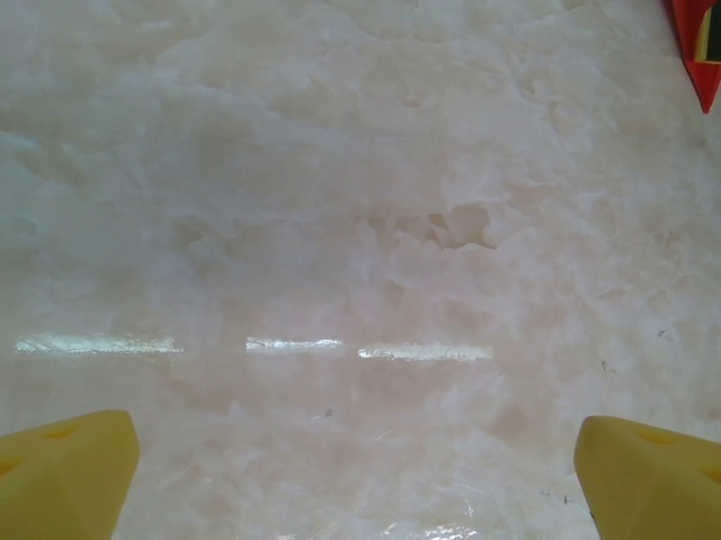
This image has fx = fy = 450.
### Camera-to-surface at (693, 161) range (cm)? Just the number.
32.2

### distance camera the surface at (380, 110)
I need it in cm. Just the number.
25.0

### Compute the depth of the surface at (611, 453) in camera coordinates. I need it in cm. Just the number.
8.2

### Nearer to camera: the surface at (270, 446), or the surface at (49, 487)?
surface at (49, 487)

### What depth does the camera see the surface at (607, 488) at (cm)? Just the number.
8.4

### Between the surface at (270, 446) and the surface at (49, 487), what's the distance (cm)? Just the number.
15.1

